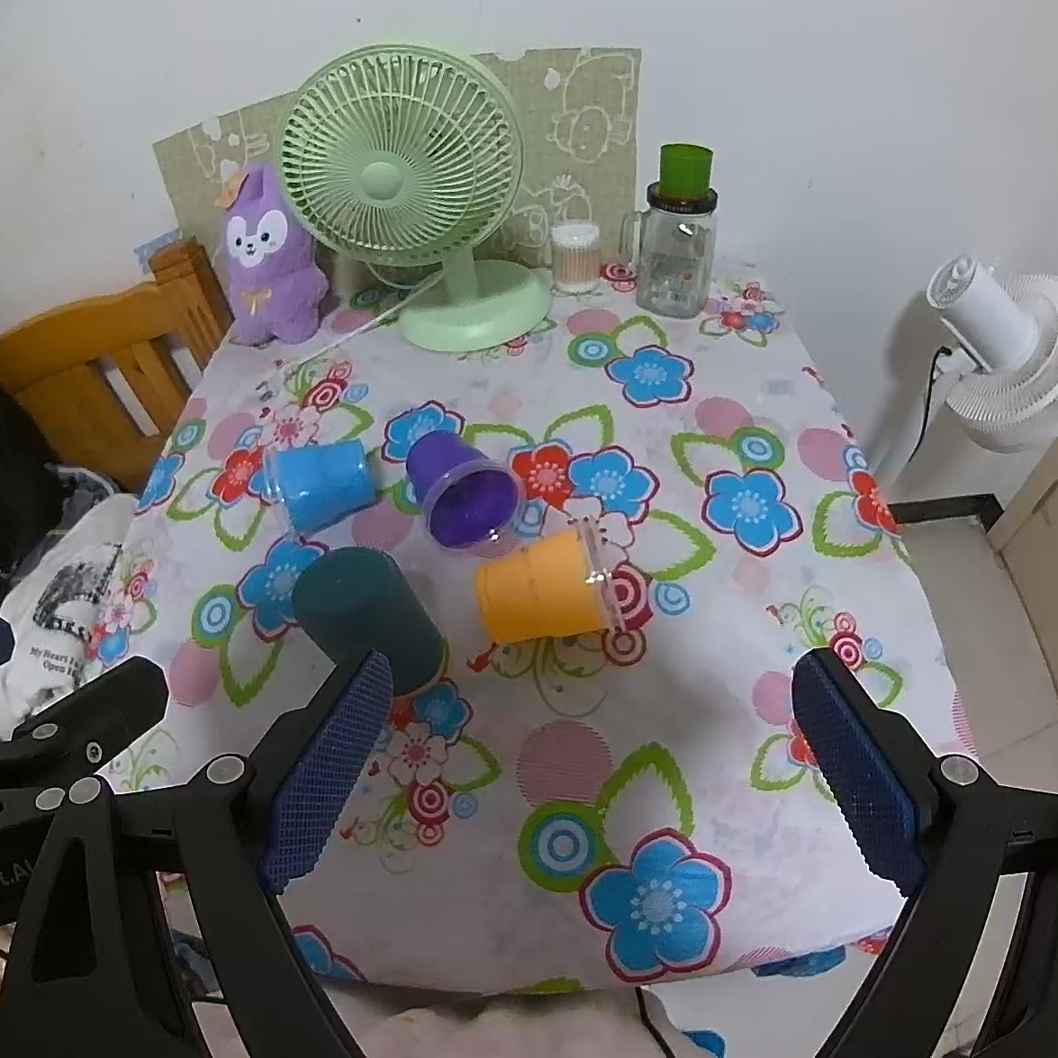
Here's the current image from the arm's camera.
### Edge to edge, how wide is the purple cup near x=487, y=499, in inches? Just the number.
3.6

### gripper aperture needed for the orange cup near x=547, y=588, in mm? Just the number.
81

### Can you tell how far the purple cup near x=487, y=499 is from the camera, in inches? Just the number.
16.3

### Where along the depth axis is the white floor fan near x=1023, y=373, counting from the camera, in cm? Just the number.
56.3

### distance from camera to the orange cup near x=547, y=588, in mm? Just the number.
320

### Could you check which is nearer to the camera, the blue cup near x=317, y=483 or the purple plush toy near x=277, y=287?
blue cup

